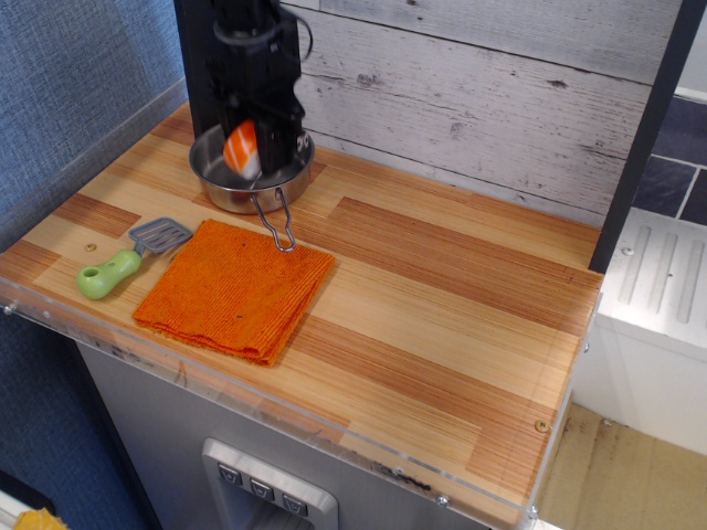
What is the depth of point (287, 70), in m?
0.475
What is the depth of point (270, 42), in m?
0.449
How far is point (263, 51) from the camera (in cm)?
44.8
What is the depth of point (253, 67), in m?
0.450
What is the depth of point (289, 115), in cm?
45.4
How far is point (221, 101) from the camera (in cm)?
49.4
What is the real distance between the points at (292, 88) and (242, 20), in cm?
6.2
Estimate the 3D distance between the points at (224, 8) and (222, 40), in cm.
2.0
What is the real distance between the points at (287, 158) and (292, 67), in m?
0.069
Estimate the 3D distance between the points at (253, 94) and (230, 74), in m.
0.024
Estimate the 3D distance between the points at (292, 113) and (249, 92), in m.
0.036
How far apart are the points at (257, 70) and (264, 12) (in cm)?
3.8
